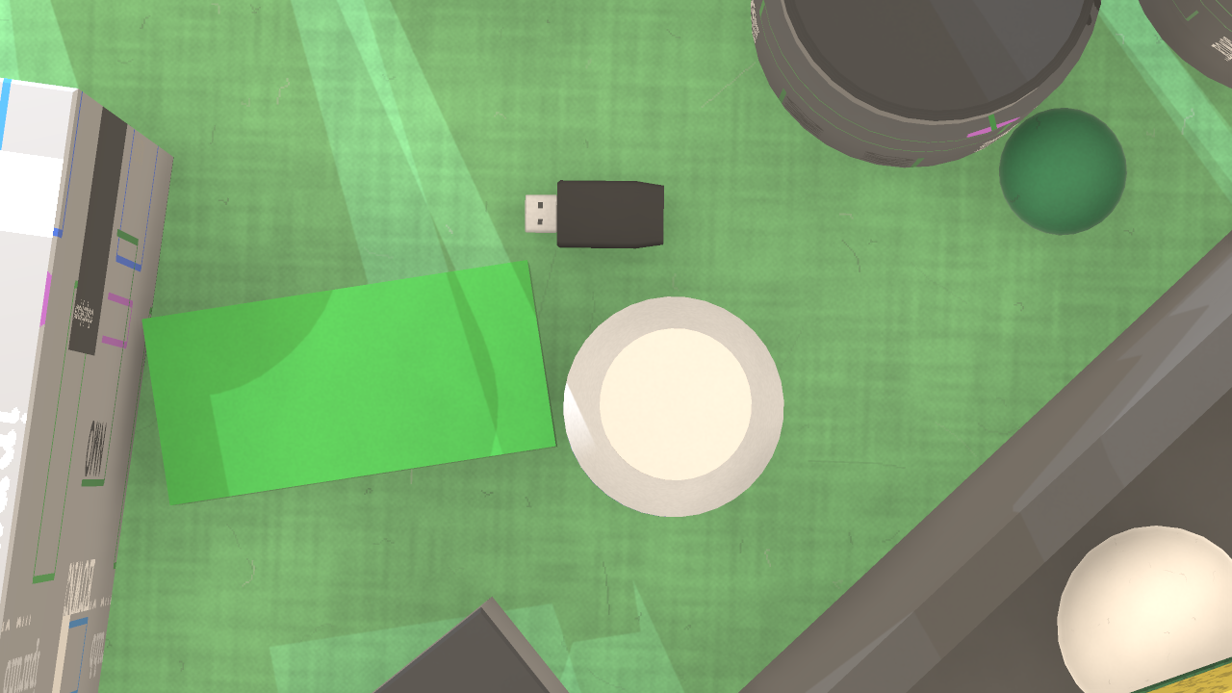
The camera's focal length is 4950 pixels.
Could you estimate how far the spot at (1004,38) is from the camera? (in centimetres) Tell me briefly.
I'd estimate 98 cm.
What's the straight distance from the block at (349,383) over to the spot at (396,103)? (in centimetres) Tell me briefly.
I'd say 7 cm.
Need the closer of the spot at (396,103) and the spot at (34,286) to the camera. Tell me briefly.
It looks like the spot at (34,286) is nearer.
